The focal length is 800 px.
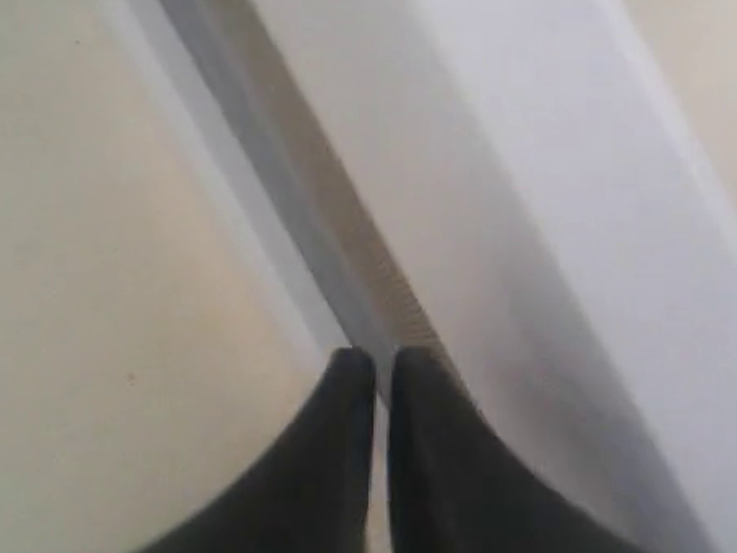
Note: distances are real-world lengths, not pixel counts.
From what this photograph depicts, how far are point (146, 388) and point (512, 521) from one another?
281 millimetres

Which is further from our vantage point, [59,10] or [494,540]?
[59,10]

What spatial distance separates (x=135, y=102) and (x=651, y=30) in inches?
10.71

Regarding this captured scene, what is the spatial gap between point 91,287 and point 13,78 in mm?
94

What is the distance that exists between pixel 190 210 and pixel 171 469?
10.7 cm

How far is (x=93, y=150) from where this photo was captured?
34.2cm

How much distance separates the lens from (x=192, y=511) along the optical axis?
0.332 meters

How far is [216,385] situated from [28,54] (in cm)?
16.0

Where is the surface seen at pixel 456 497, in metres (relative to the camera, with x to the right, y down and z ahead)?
(0.009, 0.022, 0.080)

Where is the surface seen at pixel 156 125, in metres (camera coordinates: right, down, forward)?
(-0.092, -0.066, 0.349)

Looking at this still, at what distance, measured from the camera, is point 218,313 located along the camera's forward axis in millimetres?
345

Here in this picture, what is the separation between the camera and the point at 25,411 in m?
0.322

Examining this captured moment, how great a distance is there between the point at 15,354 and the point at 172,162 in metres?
0.099

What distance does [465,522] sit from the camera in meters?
0.074

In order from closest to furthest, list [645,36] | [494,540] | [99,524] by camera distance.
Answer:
[494,540] < [99,524] < [645,36]

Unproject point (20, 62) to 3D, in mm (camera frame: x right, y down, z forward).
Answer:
(-146, -90, 340)

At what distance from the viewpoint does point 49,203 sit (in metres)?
0.335

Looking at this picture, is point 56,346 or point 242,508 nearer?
point 242,508

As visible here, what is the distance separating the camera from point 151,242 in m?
0.342

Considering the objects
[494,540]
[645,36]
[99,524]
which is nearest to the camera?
[494,540]

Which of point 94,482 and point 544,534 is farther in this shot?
point 94,482

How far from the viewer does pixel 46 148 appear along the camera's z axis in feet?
1.107

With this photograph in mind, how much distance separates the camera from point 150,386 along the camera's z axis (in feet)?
1.096
